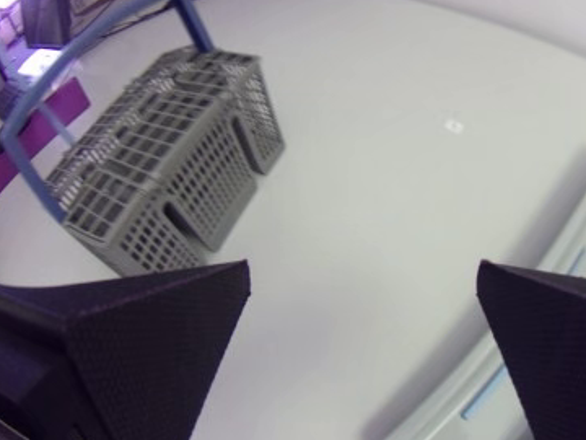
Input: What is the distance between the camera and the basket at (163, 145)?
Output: Approx. 10.8 inches.
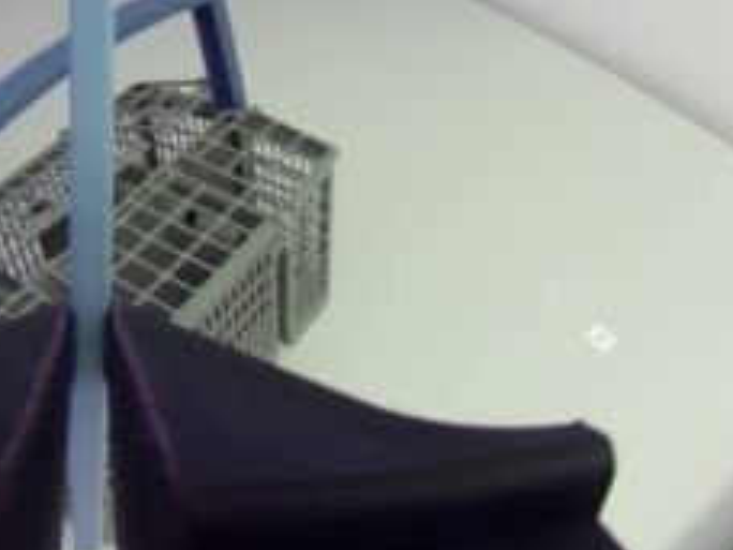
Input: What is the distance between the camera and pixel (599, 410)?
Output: Approx. 16.7 inches.
